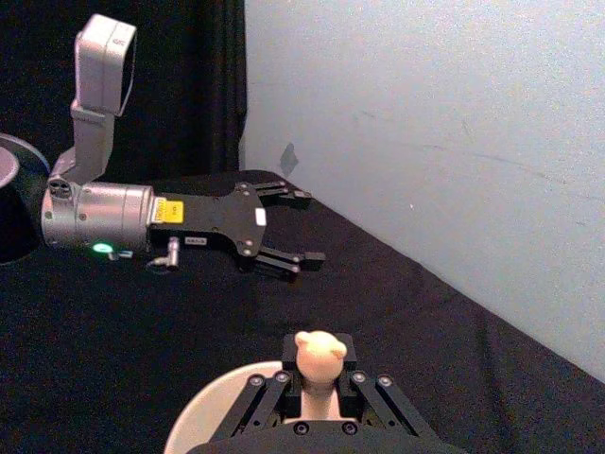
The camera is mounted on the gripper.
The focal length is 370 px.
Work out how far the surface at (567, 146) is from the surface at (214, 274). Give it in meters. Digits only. 0.417
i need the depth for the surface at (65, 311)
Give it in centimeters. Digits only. 38.7
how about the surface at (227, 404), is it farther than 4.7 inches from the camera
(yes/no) Yes.
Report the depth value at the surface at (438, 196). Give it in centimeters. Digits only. 50.2
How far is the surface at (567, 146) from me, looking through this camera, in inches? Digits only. 14.4
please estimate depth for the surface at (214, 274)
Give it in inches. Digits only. 18.8
